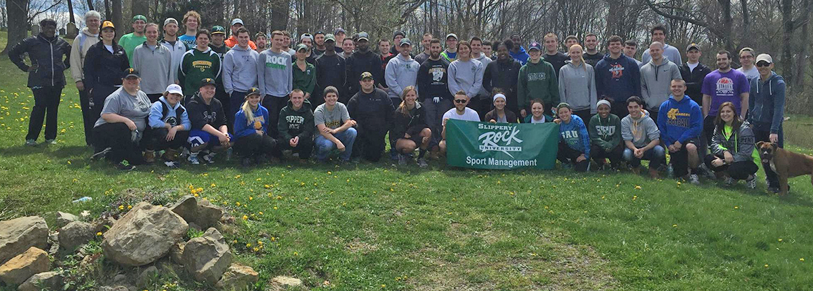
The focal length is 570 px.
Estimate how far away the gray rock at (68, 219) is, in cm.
618.0
